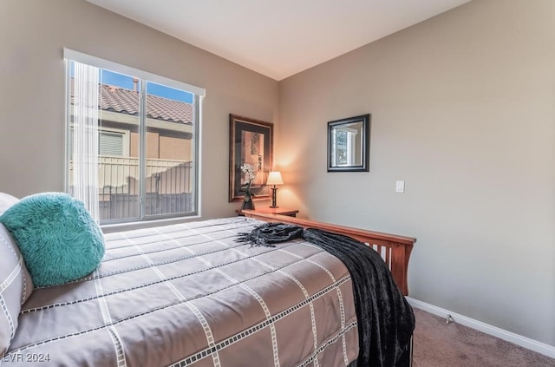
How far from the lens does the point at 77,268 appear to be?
3.32 feet

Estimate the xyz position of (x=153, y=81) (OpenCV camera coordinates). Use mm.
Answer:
(-1343, -1103, 2668)

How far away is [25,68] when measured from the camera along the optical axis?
1959mm

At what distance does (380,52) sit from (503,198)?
1.87 m

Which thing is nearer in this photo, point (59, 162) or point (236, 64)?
point (59, 162)

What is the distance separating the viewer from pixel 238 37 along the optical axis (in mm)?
2762

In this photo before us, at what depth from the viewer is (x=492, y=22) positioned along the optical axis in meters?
2.02

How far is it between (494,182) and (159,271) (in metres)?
2.51

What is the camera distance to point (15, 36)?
192 centimetres

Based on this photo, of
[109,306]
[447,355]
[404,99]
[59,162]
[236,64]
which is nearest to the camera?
[109,306]

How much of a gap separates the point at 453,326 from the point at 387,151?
1700mm

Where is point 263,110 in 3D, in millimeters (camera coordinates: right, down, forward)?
(-217, -1106, 3727)

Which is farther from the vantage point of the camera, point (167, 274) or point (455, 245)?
point (455, 245)

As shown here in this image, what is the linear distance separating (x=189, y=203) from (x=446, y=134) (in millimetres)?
2867

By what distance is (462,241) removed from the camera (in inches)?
85.7

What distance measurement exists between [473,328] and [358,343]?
1.62m

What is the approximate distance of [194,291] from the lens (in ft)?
3.09

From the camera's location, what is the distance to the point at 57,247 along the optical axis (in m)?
0.98

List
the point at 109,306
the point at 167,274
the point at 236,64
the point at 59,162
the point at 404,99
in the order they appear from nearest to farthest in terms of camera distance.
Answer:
the point at 109,306
the point at 167,274
the point at 59,162
the point at 404,99
the point at 236,64

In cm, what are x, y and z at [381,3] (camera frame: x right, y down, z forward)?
(92, -160, 219)

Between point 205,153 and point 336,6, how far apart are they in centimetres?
207

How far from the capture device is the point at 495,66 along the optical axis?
6.60 feet

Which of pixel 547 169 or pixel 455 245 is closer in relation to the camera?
pixel 547 169
